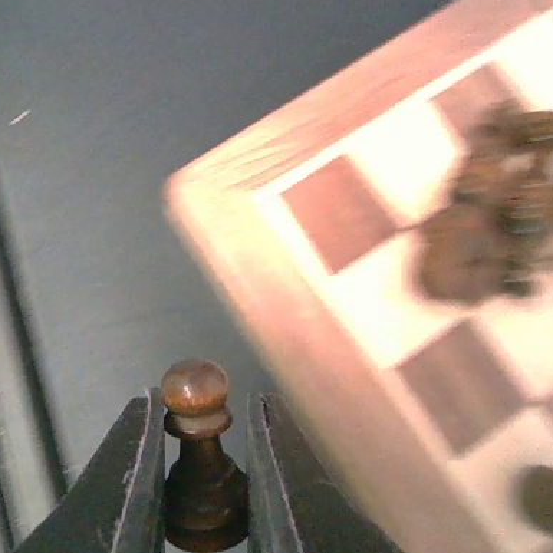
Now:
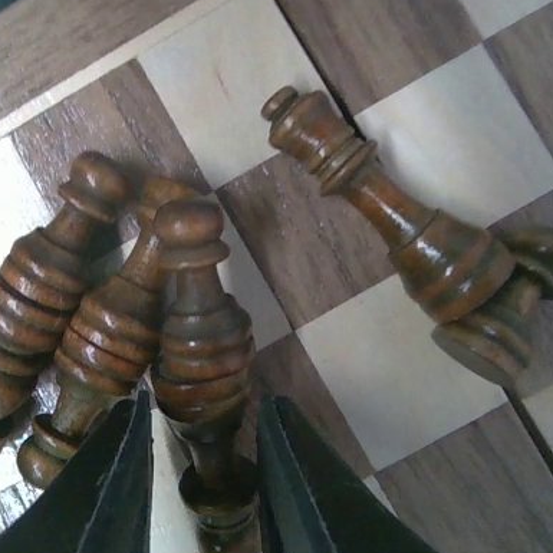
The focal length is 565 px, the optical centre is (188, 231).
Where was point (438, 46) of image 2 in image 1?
out of view
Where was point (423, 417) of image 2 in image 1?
out of view
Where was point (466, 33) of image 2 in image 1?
out of view
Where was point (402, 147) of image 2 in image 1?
out of view
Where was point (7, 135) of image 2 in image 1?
[419, 107]
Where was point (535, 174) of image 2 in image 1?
out of view
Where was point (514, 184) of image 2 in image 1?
out of view
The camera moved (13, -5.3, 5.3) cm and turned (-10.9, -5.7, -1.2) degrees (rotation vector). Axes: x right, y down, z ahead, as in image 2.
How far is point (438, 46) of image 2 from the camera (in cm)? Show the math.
Match in image 1: out of view, so can't triangulate
Estimated depth: about 10.6 cm
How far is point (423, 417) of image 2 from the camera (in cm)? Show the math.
Match in image 1: out of view, so can't triangulate
Estimated depth: about 10.4 cm
